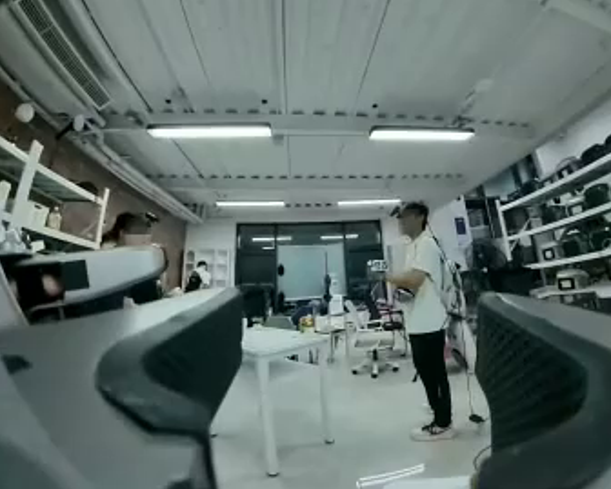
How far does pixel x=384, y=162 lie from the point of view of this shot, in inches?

154.4 inches

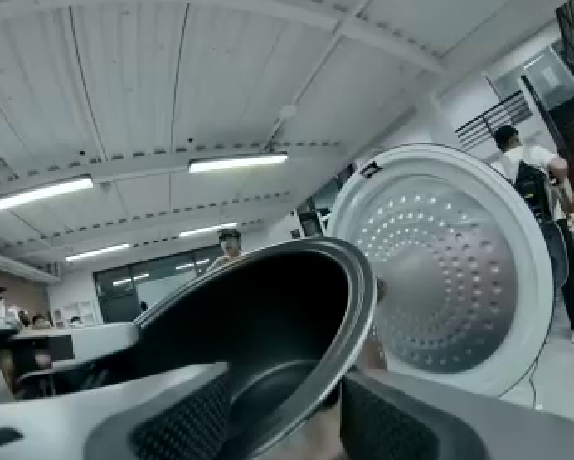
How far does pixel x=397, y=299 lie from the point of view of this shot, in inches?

10.4 inches

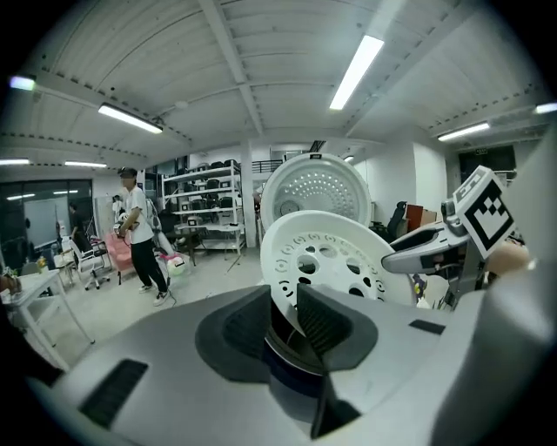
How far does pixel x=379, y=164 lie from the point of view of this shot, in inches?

119.7 inches

